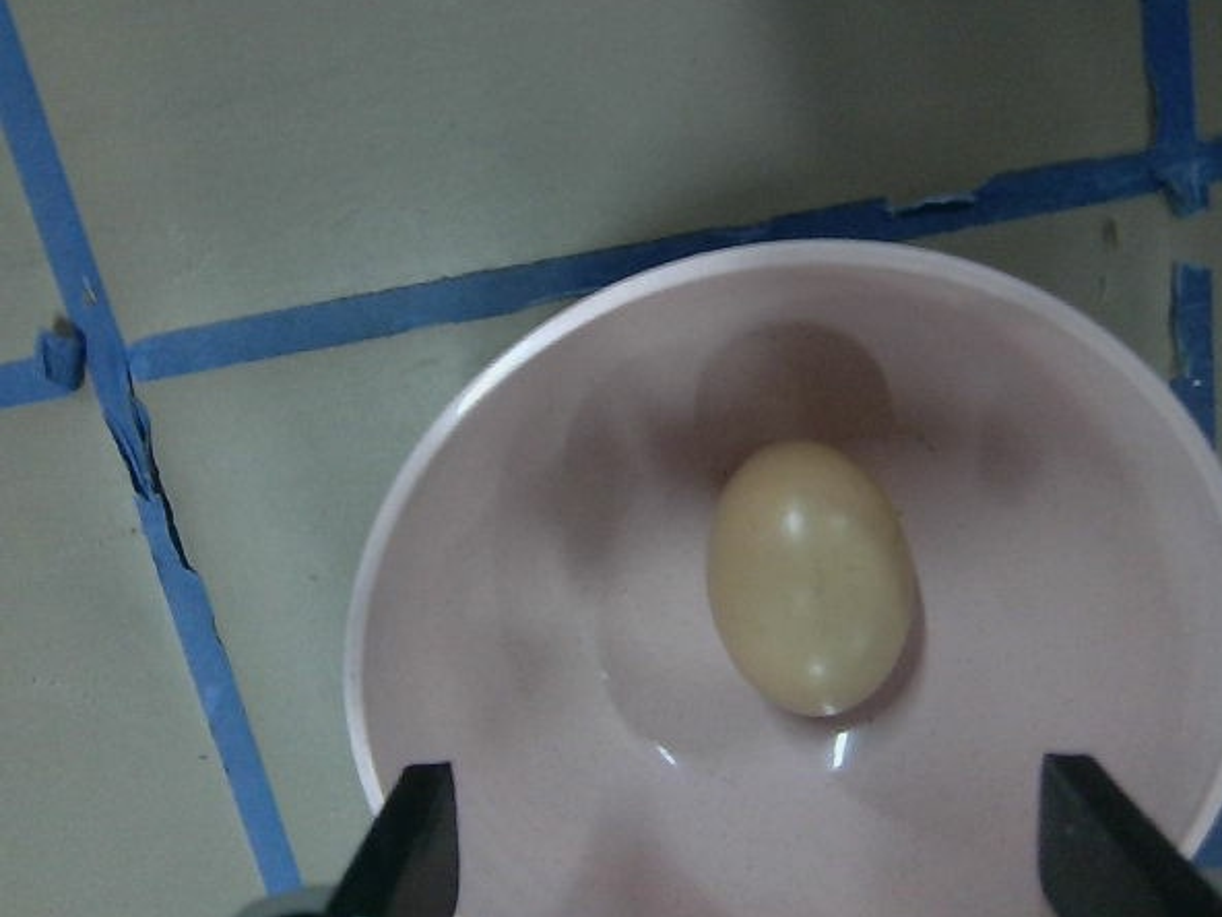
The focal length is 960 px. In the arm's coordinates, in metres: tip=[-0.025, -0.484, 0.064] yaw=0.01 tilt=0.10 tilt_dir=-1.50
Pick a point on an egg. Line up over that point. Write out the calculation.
Egg: at (810, 562)
Going straight down, the gripper lands at: (725, 672)
Error right in the picture ≈ 0.016 m
Error up in the picture ≈ 0.027 m
Picture right, in the arm's axes = (cos(yaw), sin(yaw)) = (cos(0.01), sin(0.01)) = (1.000, 0.010)
Picture up, in the arm's axes = (-sin(yaw), cos(yaw)) = (-0.010, 1.000)
Move = error right · picture right + error up · picture up = 0.016 · (1.000, 0.010) + 0.027 · (-0.010, 1.000) = (0.016, 0.027) m
Goal = tip + move = (-0.025, -0.484) + (0.016, 0.027) = (-0.009, -0.457) m
Distance to move = √(0.016² + 0.027²) = 0.031 m
Lined up already (within 0.02 m)? 0.031 ≥ 0.02, so no
